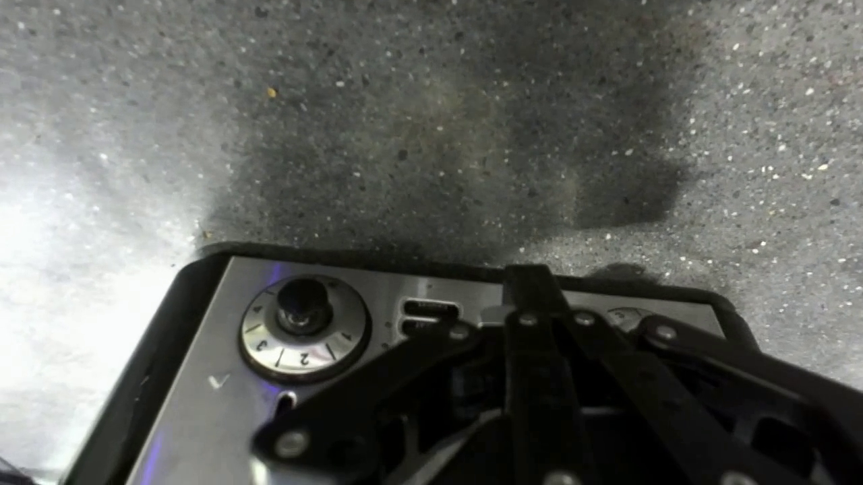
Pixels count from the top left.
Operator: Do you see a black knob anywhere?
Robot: yep
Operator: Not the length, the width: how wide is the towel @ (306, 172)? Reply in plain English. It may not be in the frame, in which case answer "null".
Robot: null
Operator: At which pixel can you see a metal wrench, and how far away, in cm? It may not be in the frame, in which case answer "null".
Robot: null
